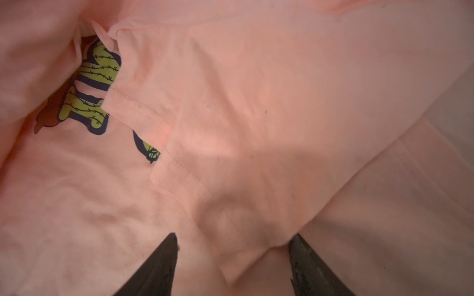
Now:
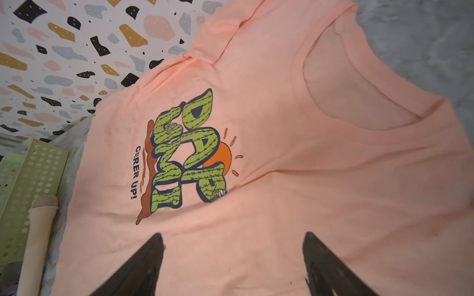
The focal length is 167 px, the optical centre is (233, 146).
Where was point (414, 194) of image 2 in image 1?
out of view
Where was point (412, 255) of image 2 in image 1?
out of view
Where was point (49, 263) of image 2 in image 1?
out of view
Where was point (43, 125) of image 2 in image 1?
out of view
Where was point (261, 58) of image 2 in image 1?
out of view
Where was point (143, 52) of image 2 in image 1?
out of view
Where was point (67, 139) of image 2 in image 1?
out of view
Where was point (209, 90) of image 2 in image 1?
out of view
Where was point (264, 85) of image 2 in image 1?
out of view
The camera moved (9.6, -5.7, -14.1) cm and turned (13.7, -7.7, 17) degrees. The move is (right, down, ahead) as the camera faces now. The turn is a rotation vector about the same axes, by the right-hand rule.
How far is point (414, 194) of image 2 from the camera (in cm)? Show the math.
In image 1: out of view, so can't triangulate
Depth ~ 14.7 cm
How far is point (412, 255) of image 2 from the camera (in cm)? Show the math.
In image 1: out of view, so can't triangulate
Depth ~ 13.7 cm
